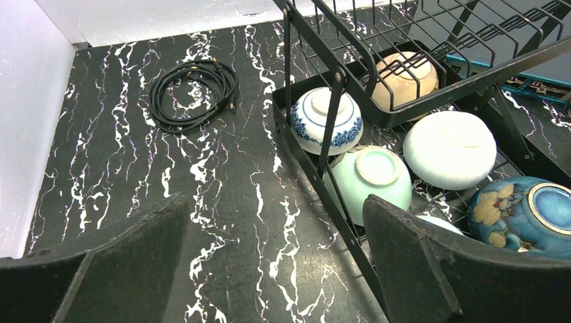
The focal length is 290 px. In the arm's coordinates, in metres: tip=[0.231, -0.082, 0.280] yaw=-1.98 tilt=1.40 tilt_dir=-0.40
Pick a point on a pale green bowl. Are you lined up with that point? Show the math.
Pale green bowl: at (370, 171)
Going straight down, the gripper lands at: (285, 278)
Offset right in the image ≈ 0.107 m
Offset up in the image ≈ 0.111 m
Image right, in the arm's axes = (cos(yaw), sin(yaw)) = (cos(-1.98), sin(-1.98)) = (-0.398, -0.917)
Image up, in the arm's axes = (-sin(yaw), cos(yaw)) = (0.917, -0.398)
Move = offset right · image right + offset up · image up = 0.107 · (-0.398, -0.917) + 0.111 · (0.917, -0.398) = (0.059, -0.142) m
Goal = tip + move = (0.231, -0.082) + (0.059, -0.142) = (0.290, -0.224) m
Length of the move = √(0.059² + (-0.142)²) = 0.154 m
Lined up (within 0.02 m)? 0.154 ≥ 0.02, so no
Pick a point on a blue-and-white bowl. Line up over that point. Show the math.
Blue-and-white bowl: at (310, 110)
Going straight down, the gripper lands at: (285, 278)
Offset right in the image ≈ 0.039 m
Offset up in the image ≈ 0.217 m
Image right, in the arm's axes = (cos(yaw), sin(yaw)) = (cos(-1.98), sin(-1.98)) = (-0.398, -0.917)
Image up, in the arm's axes = (-sin(yaw), cos(yaw)) = (0.917, -0.398)
Move = offset right · image right + offset up · image up = 0.039 · (-0.398, -0.917) + 0.217 · (0.917, -0.398) = (0.183, -0.122) m
Goal = tip + move = (0.231, -0.082) + (0.183, -0.122) = (0.414, -0.204) m
Length of the move = √(0.183² + (-0.122)²) = 0.220 m
Lined up already (within 0.02 m)? 0.220 ≥ 0.02, so no
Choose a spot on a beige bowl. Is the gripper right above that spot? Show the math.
Beige bowl: at (401, 82)
Going straight down, the gripper lands at: (285, 278)
Offset right in the image ≈ 0.173 m
Offset up in the image ≈ 0.256 m
Image right, in the arm's axes = (cos(yaw), sin(yaw)) = (cos(-1.98), sin(-1.98)) = (-0.398, -0.917)
Image up, in the arm's axes = (-sin(yaw), cos(yaw)) = (0.917, -0.398)
Move = offset right · image right + offset up · image up = 0.173 · (-0.398, -0.917) + 0.256 · (0.917, -0.398) = (0.166, -0.261) m
Goal = tip + move = (0.231, -0.082) + (0.166, -0.261) = (0.397, -0.343) m
Length of the move = √(0.166² + (-0.261)²) = 0.309 m
Lined up (within 0.02 m)? 0.309 ≥ 0.02, so no
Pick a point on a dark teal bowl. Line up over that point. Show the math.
Dark teal bowl: at (520, 208)
Going straight down, the gripper lands at: (285, 278)
Offset right in the image ≈ 0.267 m
Offset up in the image ≈ 0.060 m
Image right, in the arm's axes = (cos(yaw), sin(yaw)) = (cos(-1.98), sin(-1.98)) = (-0.398, -0.917)
Image up, in the arm's axes = (-sin(yaw), cos(yaw)) = (0.917, -0.398)
Move = offset right · image right + offset up · image up = 0.267 · (-0.398, -0.917) + 0.060 · (0.917, -0.398) = (-0.051, -0.269) m
Goal = tip + move = (0.231, -0.082) + (-0.051, -0.269) = (0.180, -0.351) m
Length of the move = √((-0.051)² + (-0.269)²) = 0.274 m
Lined up already (within 0.02 m)? 0.274 ≥ 0.02, so no
